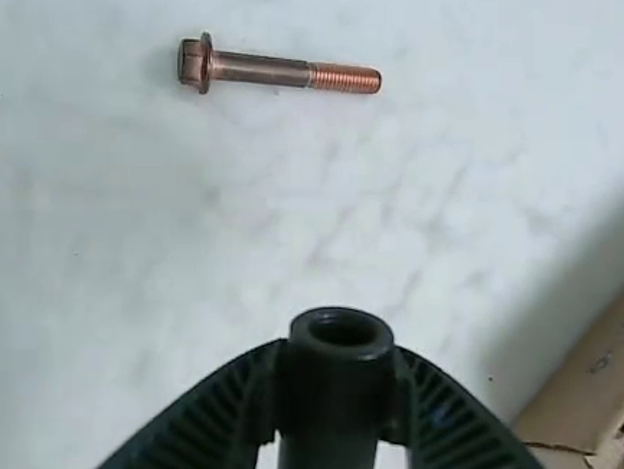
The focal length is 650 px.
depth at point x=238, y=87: 0.238 meters
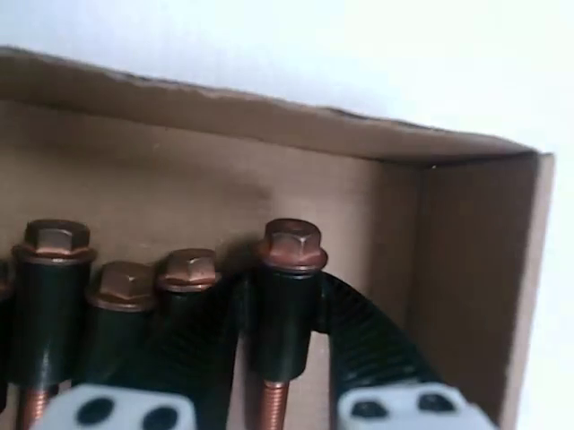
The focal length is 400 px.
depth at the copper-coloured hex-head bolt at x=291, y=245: 0.109 meters
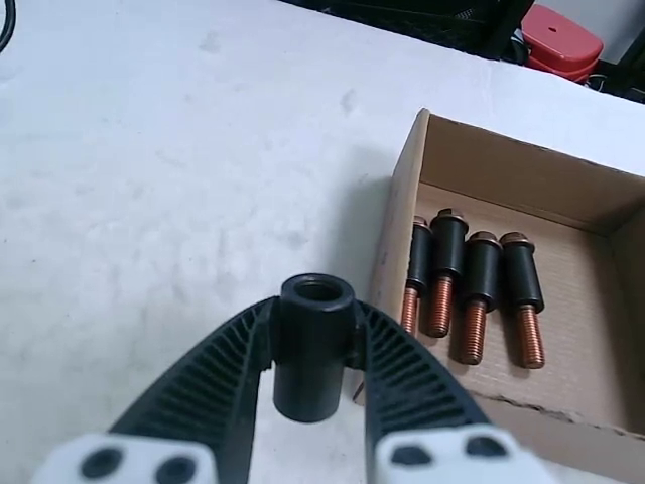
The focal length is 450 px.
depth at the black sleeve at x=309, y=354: 0.124 meters
